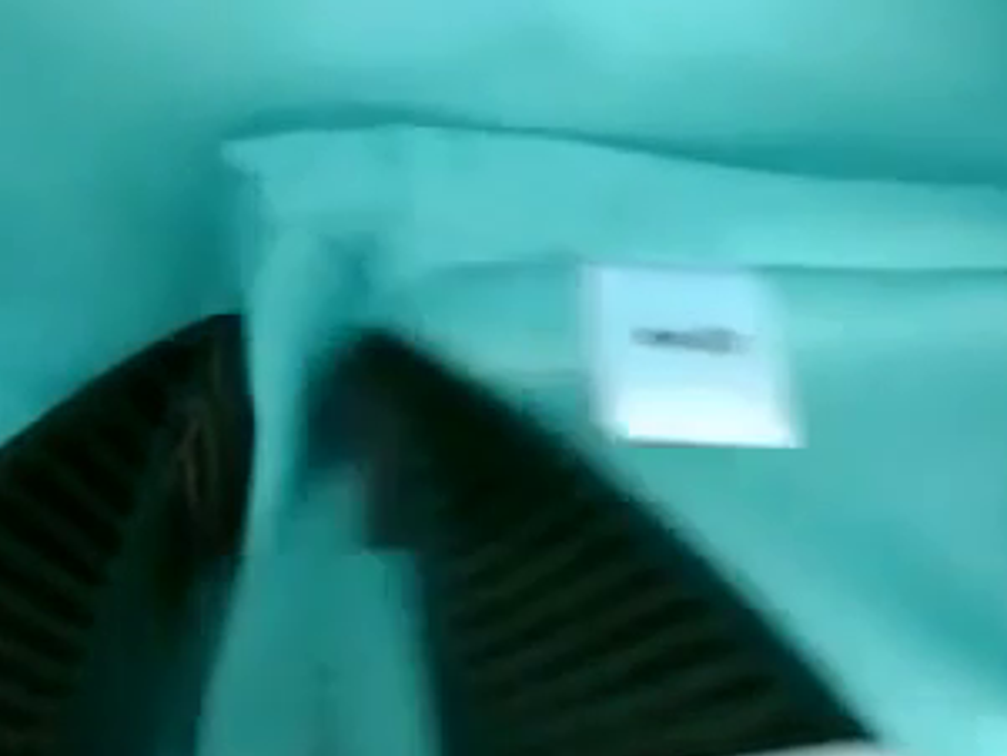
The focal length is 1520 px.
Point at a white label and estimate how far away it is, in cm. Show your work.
Location: (694, 359)
Edge pixels: (590, 356), (784, 356)
Apparent size = 784 - 590 = 194 px
Actual size ≈ 1.8 cm
Depth = focal length * actual size / apparent size = 1520 * 1.8 / 194 = 14.1 cm
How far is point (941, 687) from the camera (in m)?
0.14
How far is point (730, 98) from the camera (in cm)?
14.1
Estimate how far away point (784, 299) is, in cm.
14.2
